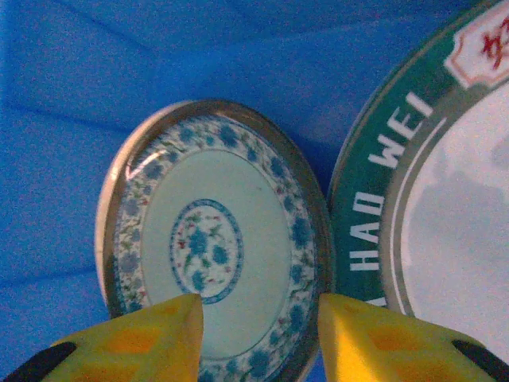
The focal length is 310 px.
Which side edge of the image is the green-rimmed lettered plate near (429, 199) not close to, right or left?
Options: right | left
left

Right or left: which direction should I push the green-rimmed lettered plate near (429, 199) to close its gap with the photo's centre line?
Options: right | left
left

